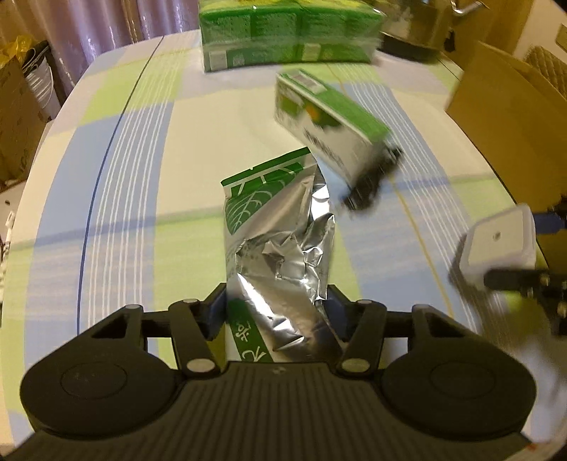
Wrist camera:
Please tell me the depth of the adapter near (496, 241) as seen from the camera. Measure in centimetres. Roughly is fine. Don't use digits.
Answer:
Fourteen centimetres
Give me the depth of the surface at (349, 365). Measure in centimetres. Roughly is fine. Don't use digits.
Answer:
Six centimetres
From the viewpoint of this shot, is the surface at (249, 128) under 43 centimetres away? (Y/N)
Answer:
Y
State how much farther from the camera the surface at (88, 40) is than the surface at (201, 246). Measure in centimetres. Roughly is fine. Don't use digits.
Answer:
Fifty-nine centimetres
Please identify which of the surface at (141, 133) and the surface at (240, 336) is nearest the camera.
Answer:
The surface at (240, 336)
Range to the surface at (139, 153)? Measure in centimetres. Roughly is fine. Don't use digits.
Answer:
Twenty-four centimetres
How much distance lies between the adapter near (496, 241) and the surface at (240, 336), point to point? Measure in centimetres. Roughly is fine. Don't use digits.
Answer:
Eighteen centimetres
